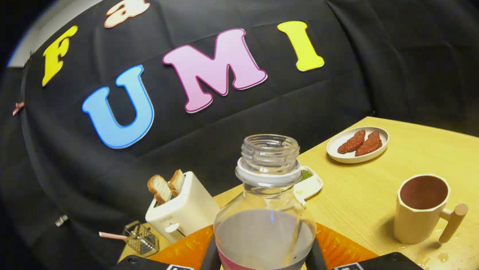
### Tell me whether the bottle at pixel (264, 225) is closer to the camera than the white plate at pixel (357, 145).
Yes.

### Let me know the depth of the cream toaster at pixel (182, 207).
31 cm.

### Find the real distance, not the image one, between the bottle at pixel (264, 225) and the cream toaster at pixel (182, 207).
28 cm.

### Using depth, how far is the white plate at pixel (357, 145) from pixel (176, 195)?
53 cm.

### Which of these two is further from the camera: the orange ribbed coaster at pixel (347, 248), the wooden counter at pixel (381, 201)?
The wooden counter.

